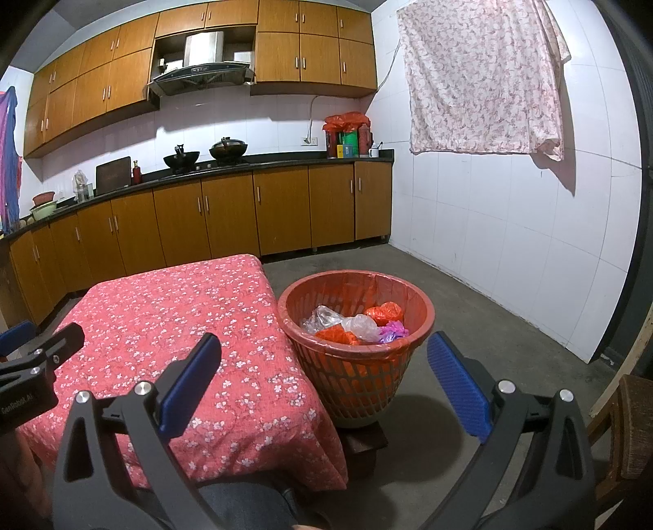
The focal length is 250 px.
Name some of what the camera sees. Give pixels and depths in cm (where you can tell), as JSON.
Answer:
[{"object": "red plastic basket", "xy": [355, 367], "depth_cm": 33.1}, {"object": "wooden chair", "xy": [629, 428]}, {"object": "table", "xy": [172, 326], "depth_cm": 34.9}]

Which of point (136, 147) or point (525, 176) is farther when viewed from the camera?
point (136, 147)

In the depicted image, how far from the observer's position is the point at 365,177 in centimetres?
187.2

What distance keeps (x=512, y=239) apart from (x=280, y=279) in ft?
4.631

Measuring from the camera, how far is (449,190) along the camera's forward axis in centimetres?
140.3

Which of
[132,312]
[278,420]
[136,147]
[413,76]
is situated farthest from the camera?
[136,147]

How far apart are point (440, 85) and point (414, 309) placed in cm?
156.8

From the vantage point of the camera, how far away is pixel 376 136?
79.55 inches

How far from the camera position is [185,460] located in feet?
0.546

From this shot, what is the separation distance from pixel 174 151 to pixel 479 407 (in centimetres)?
239.8

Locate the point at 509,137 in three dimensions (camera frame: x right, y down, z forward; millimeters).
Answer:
(930, -652, 884)

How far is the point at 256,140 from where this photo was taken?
196.9 centimetres

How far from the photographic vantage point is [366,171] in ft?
6.084

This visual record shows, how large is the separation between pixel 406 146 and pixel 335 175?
602 millimetres

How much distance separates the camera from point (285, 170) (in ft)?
5.462

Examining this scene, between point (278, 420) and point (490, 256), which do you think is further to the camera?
point (490, 256)

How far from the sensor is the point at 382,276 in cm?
52.0

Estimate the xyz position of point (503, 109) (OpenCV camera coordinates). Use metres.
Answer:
(0.919, -0.811, 0.858)
